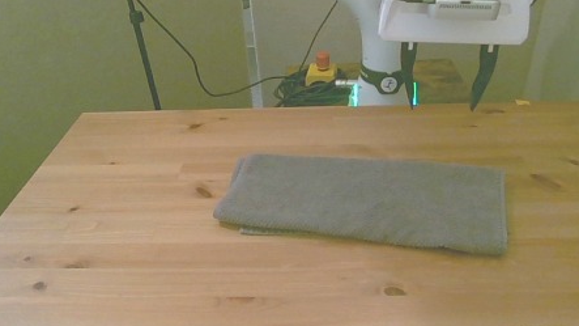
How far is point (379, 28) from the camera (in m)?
0.685
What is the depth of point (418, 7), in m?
0.673
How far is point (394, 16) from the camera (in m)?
0.678
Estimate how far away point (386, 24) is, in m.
0.682
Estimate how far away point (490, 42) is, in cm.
68.2
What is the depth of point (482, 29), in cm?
67.5
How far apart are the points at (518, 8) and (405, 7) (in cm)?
14.3
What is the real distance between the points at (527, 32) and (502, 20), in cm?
3.7
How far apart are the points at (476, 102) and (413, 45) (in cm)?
12.4
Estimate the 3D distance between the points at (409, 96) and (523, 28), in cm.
17.1
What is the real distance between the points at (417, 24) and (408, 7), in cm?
2.5
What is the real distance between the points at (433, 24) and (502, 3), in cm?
9.0
